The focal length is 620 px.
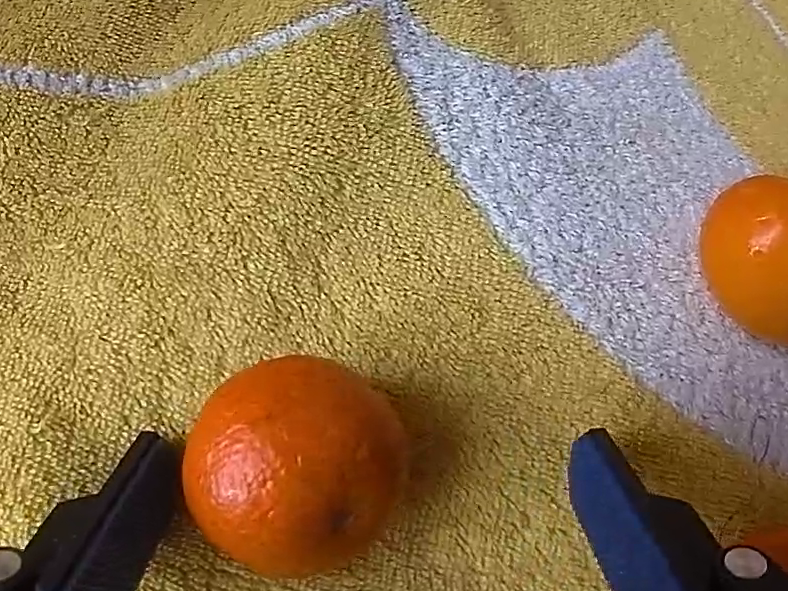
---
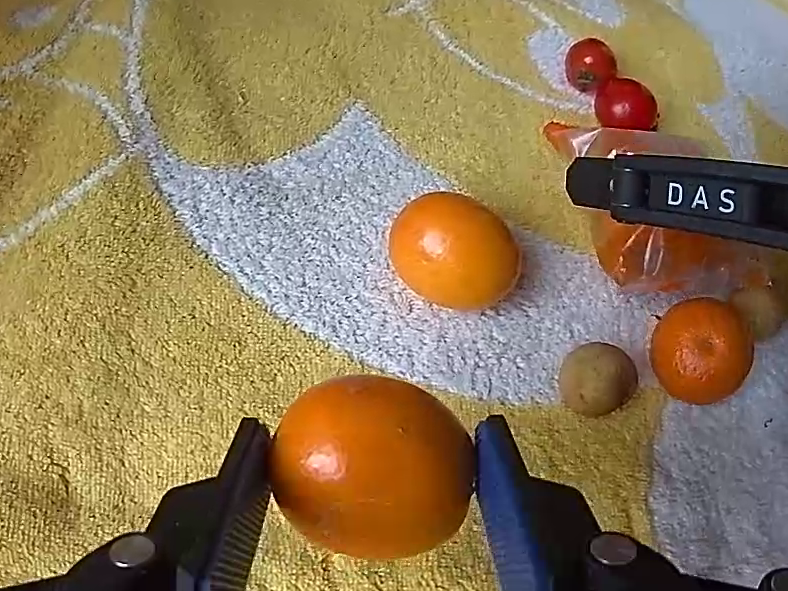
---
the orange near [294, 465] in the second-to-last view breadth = 3.7cm
